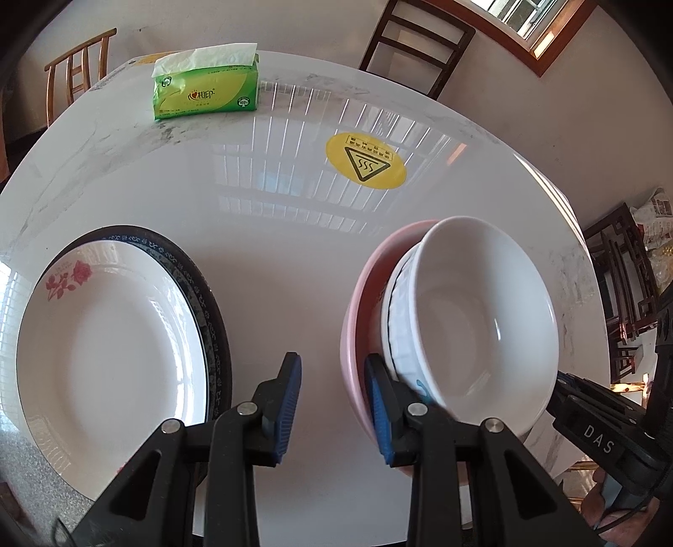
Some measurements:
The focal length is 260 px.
In this picture, how far from the camera is pixel column 280, row 250?
A) 0.407 metres B) 0.197 metres
B
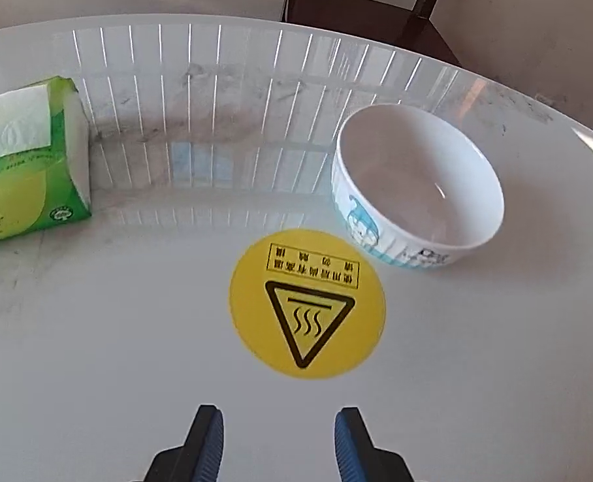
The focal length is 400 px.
In this picture, how far from the camera is pixel column 545, row 58?
A) 0.959 metres B) 3.439 metres C) 1.468 metres D) 2.247 metres
A
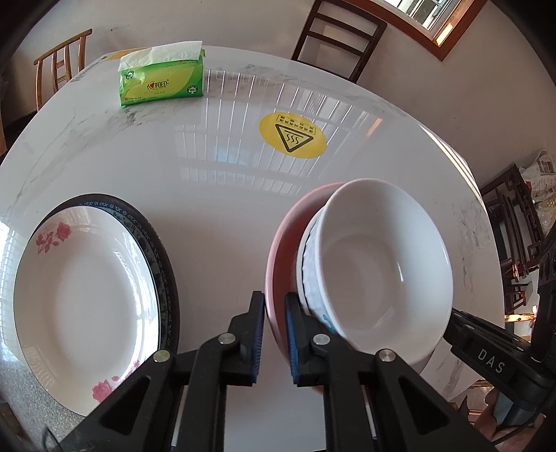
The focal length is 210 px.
In this picture, how far from the camera is pixel column 220, row 111?
A) 0.252 metres B) 0.134 metres
A
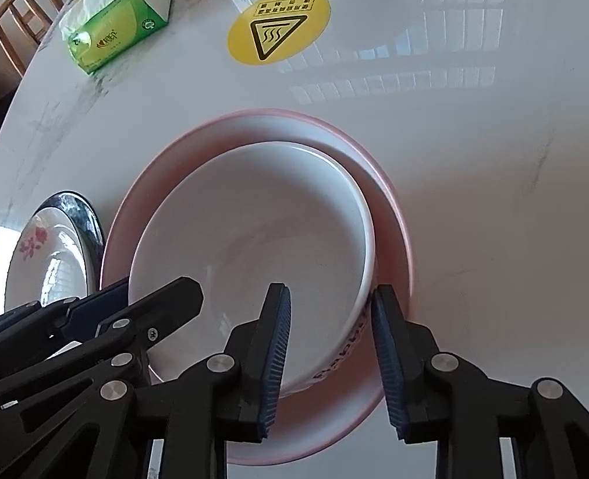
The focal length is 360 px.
In this picture, how far from the camera is pixel column 103, row 116?
A) 0.587 metres B) 0.109 metres C) 0.191 metres D) 0.335 metres
D
